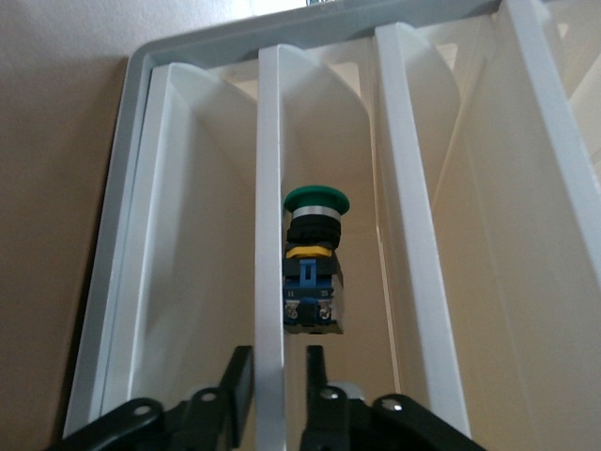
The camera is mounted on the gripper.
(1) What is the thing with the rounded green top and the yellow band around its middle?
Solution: A push button switch
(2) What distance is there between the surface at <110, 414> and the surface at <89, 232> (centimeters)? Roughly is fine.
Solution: 11 cm
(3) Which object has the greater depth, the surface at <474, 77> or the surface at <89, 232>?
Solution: the surface at <474, 77>
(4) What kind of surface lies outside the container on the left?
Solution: A plain brownish surface
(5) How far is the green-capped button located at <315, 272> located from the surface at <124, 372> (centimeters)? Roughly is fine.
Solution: 10 cm
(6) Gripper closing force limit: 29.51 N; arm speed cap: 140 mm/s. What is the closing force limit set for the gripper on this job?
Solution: 29.51 N
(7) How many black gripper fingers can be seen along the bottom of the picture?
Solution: There are two black gripper fingers.
